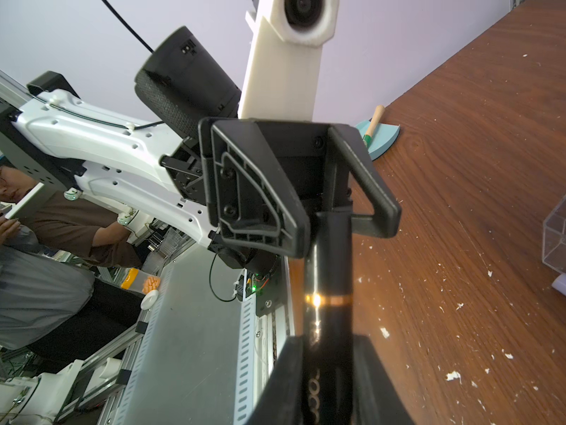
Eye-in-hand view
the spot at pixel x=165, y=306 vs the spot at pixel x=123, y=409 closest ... The spot at pixel x=123, y=409.
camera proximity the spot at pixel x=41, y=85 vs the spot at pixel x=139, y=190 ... The spot at pixel x=41, y=85.
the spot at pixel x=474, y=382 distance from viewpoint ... 0.213 m.
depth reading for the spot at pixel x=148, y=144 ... 0.283 m.
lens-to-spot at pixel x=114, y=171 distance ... 0.375 m.
